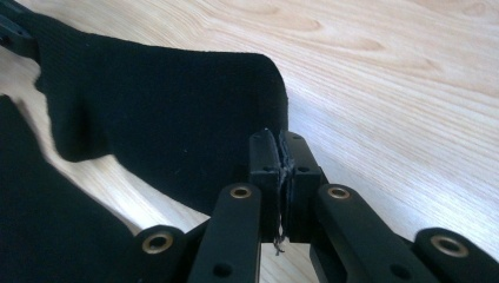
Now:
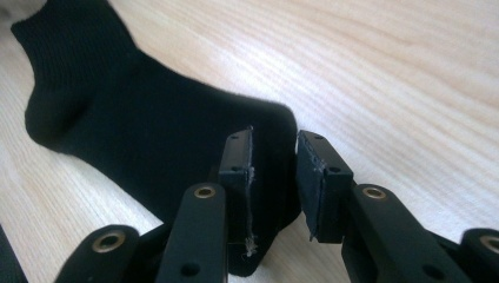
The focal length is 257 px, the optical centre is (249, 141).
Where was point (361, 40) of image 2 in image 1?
hidden
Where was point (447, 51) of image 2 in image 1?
[340, 155]
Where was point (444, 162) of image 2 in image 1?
out of view
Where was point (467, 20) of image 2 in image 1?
[361, 117]
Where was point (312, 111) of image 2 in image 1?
hidden
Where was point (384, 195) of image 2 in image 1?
on the gripper
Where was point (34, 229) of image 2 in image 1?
out of view
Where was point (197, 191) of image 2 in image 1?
on the gripper
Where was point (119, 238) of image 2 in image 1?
on the gripper
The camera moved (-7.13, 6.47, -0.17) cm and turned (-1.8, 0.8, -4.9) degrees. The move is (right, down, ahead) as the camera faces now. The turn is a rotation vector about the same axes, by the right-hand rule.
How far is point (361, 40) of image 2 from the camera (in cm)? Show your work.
In image 1: hidden, so can't triangulate
Depth by eye ≈ 17.2 cm
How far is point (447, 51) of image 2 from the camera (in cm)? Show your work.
In image 1: (340, 155)
Lens distortion: small
Corrected for the turn = (340, 155) rotated by (1.8, -0.8, 4.9) degrees = (335, 154)
Shift in x = 335 − 447 = -112 px
Pixels from centre = 335 − 249 = 86 px
Depth = (focal length × move right − pixels from centre × move ahead) / shift = (257 × (-7.13) − 86 × (-0.17)) / (-112) = (-1832.41 − (-14.62)) / (-112) = -1817.79 / (-112) = 16.2 cm
